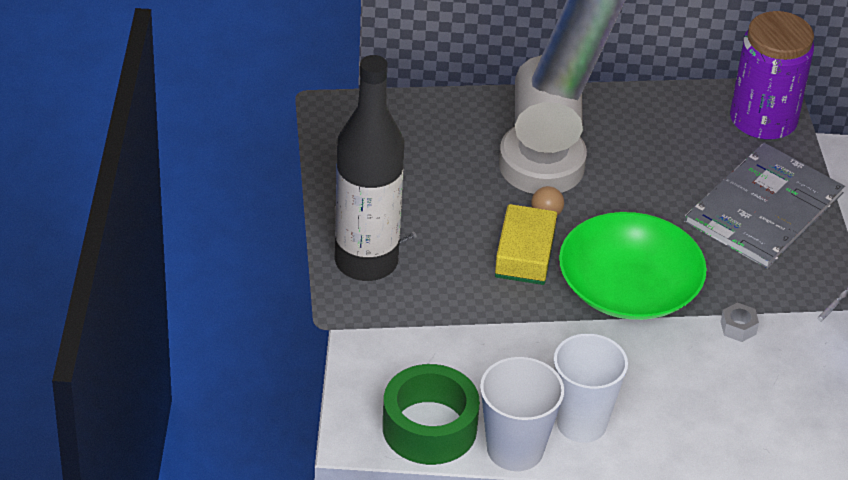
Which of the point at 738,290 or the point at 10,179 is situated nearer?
the point at 738,290

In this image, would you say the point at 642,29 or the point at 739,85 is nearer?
the point at 739,85

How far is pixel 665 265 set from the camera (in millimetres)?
2630

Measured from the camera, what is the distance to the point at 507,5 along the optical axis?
3139 millimetres

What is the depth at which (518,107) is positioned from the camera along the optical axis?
2.65m

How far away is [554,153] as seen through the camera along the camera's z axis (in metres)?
2.70

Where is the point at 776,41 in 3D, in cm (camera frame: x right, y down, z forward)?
(43.3, -24.4, 272.0)

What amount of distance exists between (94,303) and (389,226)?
35.4 cm

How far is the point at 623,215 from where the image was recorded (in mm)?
2645

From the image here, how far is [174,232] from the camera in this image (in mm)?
3515

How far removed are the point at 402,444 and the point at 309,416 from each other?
869mm

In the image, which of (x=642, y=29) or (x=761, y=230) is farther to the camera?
(x=642, y=29)

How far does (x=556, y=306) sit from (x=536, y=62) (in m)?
0.31

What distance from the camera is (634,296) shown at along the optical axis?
259.7cm

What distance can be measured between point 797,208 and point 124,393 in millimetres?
857

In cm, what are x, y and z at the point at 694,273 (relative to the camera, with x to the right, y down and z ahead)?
(31.8, 3.9, 259.7)

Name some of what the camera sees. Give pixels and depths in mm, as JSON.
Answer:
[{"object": "jar", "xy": [772, 75], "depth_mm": 2731}, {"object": "cup", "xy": [588, 384], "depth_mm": 2455}]

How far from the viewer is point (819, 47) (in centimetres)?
316.6
